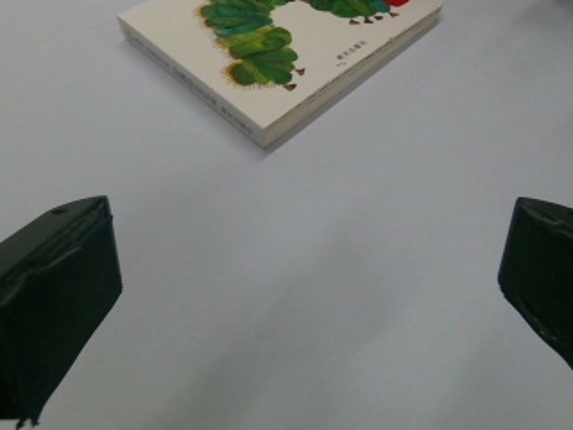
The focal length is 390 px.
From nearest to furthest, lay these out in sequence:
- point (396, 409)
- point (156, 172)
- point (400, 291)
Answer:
point (396, 409) → point (400, 291) → point (156, 172)

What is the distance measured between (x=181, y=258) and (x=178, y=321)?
0.092 feet

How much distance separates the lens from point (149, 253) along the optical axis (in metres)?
0.17

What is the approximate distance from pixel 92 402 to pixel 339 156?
154 mm

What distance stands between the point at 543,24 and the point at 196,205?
0.891ft

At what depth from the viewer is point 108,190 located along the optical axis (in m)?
0.19

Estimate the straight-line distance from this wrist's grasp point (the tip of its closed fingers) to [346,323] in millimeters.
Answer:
68

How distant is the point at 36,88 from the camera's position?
8.66 inches

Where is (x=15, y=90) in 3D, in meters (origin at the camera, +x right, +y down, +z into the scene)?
(-0.154, -0.071, 0.219)

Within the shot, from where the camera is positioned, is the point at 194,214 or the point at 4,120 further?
the point at 4,120

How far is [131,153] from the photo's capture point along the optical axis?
0.656ft

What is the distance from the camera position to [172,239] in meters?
0.18

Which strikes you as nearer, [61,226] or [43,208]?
[61,226]

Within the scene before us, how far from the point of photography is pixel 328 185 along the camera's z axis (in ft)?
0.64

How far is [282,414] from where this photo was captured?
144mm

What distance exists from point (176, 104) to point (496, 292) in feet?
0.62

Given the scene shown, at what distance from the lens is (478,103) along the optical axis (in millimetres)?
229

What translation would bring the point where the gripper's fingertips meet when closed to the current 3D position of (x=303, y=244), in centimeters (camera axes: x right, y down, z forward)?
(-0.2, 1.2, 6.7)

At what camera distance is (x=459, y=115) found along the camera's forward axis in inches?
8.79

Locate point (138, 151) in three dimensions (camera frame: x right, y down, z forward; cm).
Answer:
(-7.7, -3.3, 20.1)

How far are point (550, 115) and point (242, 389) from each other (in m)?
0.23

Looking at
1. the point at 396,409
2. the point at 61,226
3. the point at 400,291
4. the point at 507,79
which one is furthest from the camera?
the point at 507,79

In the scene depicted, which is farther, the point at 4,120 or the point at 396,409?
the point at 4,120

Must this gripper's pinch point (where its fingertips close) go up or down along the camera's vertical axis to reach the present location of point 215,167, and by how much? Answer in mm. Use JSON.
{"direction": "up", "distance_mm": 26}

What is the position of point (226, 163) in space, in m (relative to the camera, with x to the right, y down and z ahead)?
(-0.031, -0.026, 0.199)

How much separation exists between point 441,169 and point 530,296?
13.2 centimetres

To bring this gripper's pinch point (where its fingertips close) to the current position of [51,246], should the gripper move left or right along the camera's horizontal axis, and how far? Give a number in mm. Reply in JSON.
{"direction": "left", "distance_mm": 52}
